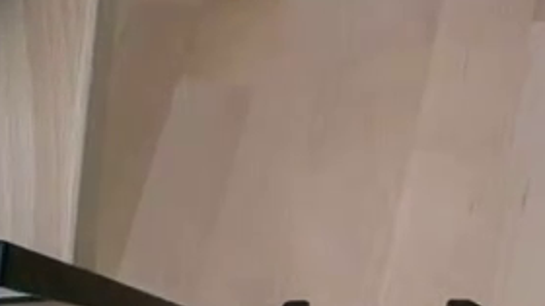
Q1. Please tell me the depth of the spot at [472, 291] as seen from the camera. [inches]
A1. about 11.2 inches

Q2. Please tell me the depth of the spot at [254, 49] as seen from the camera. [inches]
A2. about 14.5 inches

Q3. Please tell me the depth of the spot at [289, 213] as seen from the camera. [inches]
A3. about 12.8 inches

